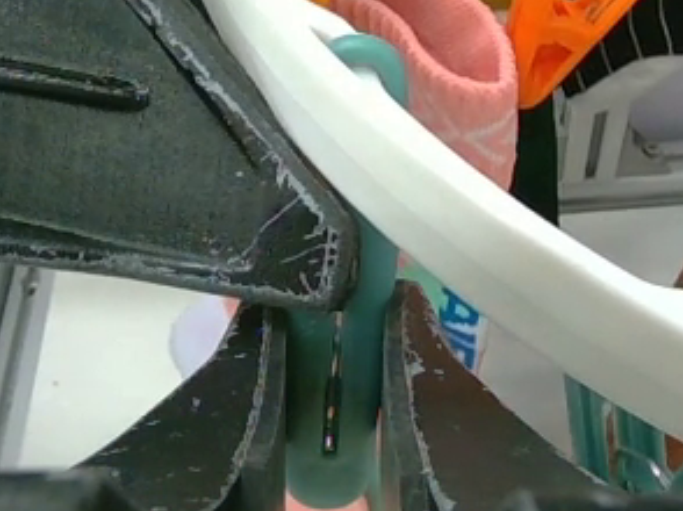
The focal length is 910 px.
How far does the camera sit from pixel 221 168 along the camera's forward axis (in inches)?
4.72

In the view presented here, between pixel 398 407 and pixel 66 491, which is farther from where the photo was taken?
pixel 398 407

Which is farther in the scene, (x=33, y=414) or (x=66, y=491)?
(x=33, y=414)

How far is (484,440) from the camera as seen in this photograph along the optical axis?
0.086 meters

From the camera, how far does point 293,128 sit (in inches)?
4.54

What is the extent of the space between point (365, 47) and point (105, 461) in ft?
0.188

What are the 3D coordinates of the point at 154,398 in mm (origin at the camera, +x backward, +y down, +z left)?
(-550, 84, 110)

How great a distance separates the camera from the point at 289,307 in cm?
12.2

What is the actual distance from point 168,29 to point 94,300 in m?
0.508

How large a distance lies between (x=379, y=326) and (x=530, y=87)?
10.7 centimetres

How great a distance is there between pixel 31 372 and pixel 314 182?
50.1 centimetres

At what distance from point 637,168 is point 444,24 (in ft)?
1.538

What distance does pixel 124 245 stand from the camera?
0.403 feet

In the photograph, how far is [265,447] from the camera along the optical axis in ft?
0.286

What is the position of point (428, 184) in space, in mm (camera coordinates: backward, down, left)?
(-104, -8, -10)

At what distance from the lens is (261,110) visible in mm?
117

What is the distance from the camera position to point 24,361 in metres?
0.581

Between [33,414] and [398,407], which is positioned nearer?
[398,407]

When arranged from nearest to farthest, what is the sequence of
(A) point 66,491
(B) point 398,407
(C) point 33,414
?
1. (A) point 66,491
2. (B) point 398,407
3. (C) point 33,414

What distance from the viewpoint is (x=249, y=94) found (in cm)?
11.7

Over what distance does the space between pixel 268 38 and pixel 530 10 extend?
0.103 m

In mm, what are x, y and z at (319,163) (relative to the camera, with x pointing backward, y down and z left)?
(-114, -12, 3)

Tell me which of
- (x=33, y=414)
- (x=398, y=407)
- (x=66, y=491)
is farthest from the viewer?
(x=33, y=414)
